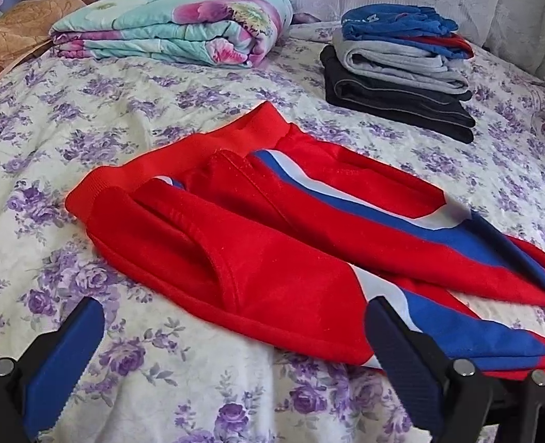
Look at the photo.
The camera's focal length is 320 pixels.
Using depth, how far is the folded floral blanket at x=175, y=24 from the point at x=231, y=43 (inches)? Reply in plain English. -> The 3D distance between the folded floral blanket at x=175, y=24 and the point at x=231, y=43 comes to 4.2 inches.
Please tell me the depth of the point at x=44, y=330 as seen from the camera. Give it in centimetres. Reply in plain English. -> The estimated depth of the point at x=44, y=330 from the camera is 12.7 centimetres.
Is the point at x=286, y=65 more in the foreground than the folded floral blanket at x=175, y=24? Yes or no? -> no
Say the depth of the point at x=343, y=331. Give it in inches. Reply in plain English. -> The point at x=343, y=331 has a depth from the camera of 6.3 inches.
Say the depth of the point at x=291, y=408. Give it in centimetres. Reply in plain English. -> Looking through the camera, the point at x=291, y=408 is about 14.2 centimetres away.
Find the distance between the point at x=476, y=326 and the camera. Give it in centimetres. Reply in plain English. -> Seen from the camera, the point at x=476, y=326 lies at a depth of 17.0 centimetres.
